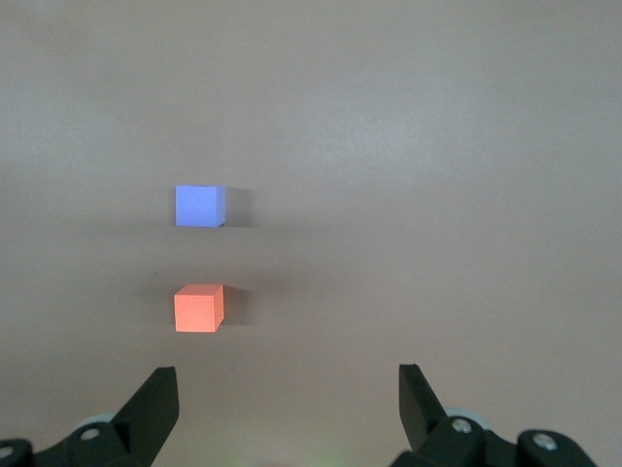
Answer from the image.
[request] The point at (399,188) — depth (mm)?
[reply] Approximately 605mm.
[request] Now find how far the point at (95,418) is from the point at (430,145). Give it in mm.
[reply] Approximately 764mm.
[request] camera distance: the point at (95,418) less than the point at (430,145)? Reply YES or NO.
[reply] NO.
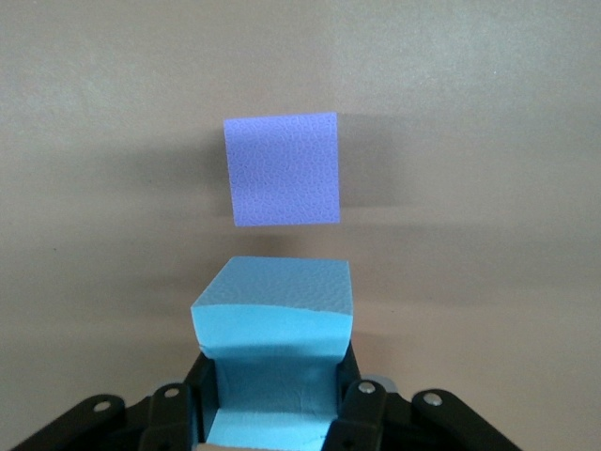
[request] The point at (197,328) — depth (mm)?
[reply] Approximately 132mm.
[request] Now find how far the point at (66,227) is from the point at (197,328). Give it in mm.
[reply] Approximately 216mm.
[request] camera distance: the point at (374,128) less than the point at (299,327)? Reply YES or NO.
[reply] NO.
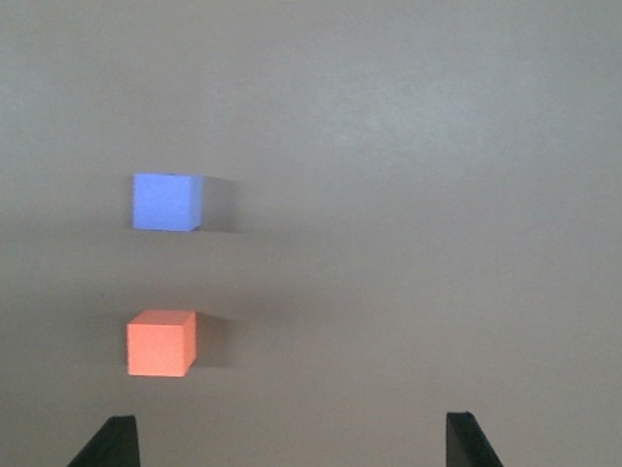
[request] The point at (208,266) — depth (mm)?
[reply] Approximately 638mm.
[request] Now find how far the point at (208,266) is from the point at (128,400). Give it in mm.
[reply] Approximately 205mm.
